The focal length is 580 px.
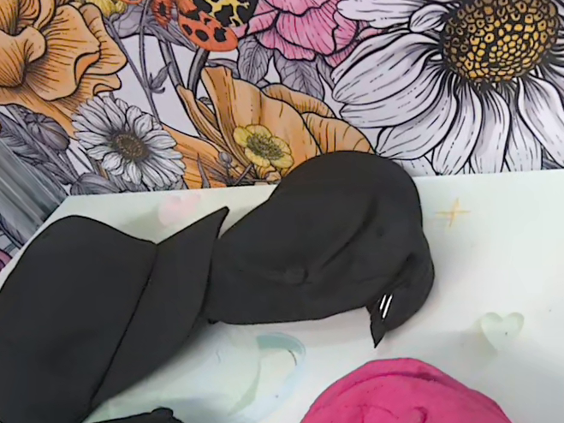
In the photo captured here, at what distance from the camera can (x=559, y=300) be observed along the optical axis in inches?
15.64

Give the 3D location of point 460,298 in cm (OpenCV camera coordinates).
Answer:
(14.3, 6.6, 44.6)

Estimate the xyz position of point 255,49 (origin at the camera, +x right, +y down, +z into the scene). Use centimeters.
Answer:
(-1.6, -13.6, 55.7)

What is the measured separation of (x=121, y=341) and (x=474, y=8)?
384 millimetres

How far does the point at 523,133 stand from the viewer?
49.6cm

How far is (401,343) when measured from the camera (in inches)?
17.44

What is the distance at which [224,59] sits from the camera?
0.579m

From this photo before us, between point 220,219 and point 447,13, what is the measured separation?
0.854 ft

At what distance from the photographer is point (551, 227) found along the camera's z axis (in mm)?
450

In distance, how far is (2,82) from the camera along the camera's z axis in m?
0.715

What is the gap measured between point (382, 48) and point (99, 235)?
29.4 centimetres

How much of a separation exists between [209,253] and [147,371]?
0.330 ft

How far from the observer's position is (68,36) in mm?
634

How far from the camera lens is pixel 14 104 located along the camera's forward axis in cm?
73.2

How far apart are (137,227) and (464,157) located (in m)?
0.369

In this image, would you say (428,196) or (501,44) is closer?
(501,44)

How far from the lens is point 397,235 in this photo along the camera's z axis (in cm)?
43.1

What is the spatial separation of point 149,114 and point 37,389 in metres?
0.265

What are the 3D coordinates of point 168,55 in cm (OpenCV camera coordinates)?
(-9.3, -13.5, 60.1)
